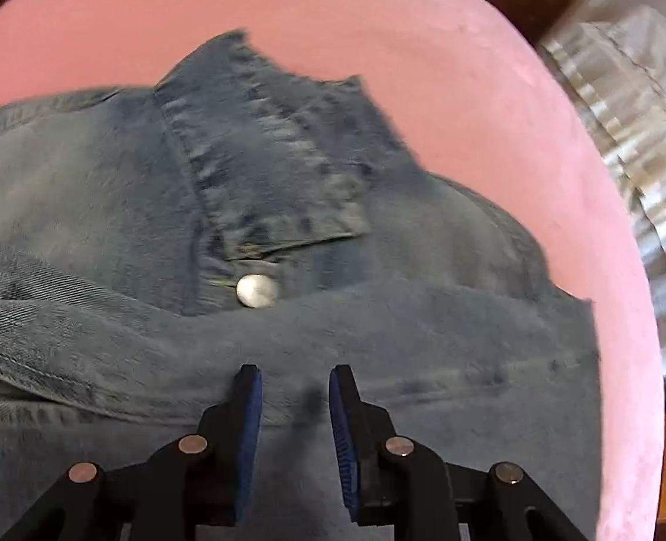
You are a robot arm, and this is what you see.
Estimate the distance between the camera and point (215, 130). (Unit: centimeters) Digits only.
17.8
I'm trying to tell which is farther from the camera, the collar at (268, 151) or the metal button at (256, 291).
collar
Say which is nearer to the lens: point (253, 260) or point (484, 188).
point (253, 260)
